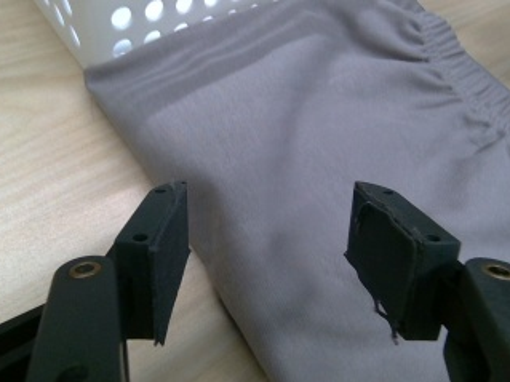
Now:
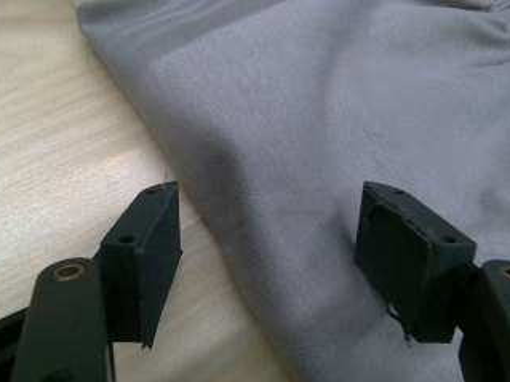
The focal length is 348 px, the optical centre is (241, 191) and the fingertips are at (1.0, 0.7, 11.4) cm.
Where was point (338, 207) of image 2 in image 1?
[303, 230]
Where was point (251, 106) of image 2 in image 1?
[228, 153]
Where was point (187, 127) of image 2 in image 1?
[177, 171]
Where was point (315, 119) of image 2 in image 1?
[281, 160]
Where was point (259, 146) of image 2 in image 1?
[234, 185]
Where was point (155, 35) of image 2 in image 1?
[150, 94]
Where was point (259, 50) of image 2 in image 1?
[234, 106]
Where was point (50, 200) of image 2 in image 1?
[65, 232]
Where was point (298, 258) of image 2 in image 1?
[271, 271]
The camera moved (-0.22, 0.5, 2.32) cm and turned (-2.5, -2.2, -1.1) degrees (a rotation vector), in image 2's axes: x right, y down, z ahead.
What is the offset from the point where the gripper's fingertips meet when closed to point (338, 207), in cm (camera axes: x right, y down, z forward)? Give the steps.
In image 1: (303, 230)
Lens distortion: small
Corrected for the turn = (303, 230) rotated by (2.5, 2.2, 1.1) degrees = (316, 216)
Disparity in x = 316 - 338 = -22 px
Pixels from centre = 316 - 241 = 75 px
Depth = (focal length * move right - pixels from centre * move ahead) / disparity = (348 * (-0.22) - 75 * 2.32) / (-22) = (-76.56 - 174) / (-22) = -250.56 / (-22) = 11.4 cm
Right of the camera = (x - centre x) * depth / focal length = (338 - 241) * 11.4 / 348 = 3.2 cm
Down from the camera = (y - centre y) * depth / focal length = (207 - 191) * 11.4 / 348 = 0.5 cm
From the fingertips = (right, down, depth) - fingertips = (3.2, 0.5, 11.4) - (1.0, 0.7, 11.4) = (2.2, -0.2, 0.0) cm
Is that point where the fingertips would close? maybe
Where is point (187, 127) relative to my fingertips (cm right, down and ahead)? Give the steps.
In image 1: (177, 171)
Lens distortion: small
Corrected for the turn = (177, 171) rotated by (2.5, 2.2, 1.1) degrees = (191, 155)
Disparity in y = 155 - 127 = 28 px
Pixels from centre = 155 - 191 = -36 px
Depth = (focal length * move down - pixels from centre * move ahead) / disparity = (348 * 0.5 - (-36) * 2.32) / 28 = (174 - (-83.52)) / 28 = 257.52 / 28 = 9.2 cm
Right of the camera = (x - centre x) * depth / focal length = (187 - 241) * 9.2 / 348 = -1.4 cm
Down from the camera = (y - centre y) * depth / focal length = (127 - 191) * 9.2 / 348 = -1.7 cm
From the fingertips = (right, down, depth) - fingertips = (-1.4, -1.7, 9.2) - (1.0, 0.7, 11.4) = (-2.4, -2.4, -2.2) cm
Is that point where the fingertips would close? no
